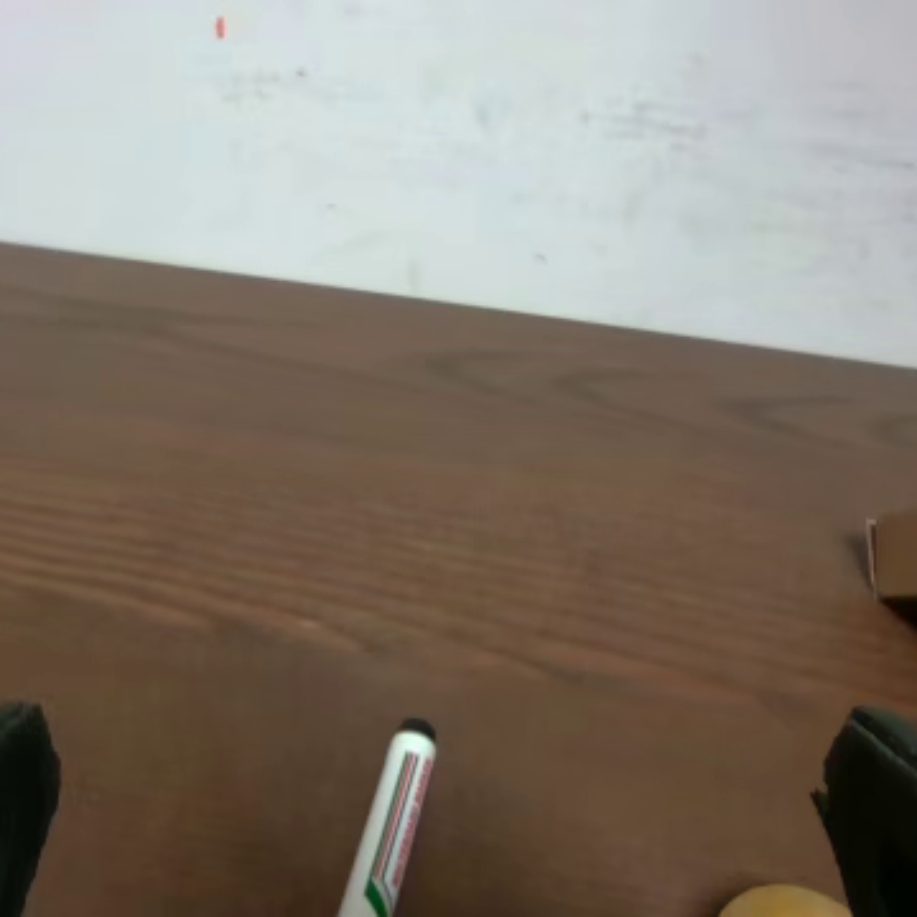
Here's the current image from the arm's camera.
How much up or down, in gripper terms, separates the jaws' aim from the white whiteboard marker seen at (411, 755)?
Answer:
Approximately 13.3 centimetres down.
L/R offset to the white whiteboard marker seen at (411, 755) from the tips?
Answer:
0.6 centimetres left.
Robot, how far forward along the gripper's axis is the white whiteboard marker seen at (411, 755) from your fingertips?
Answer:
Estimated 12.9 centimetres.
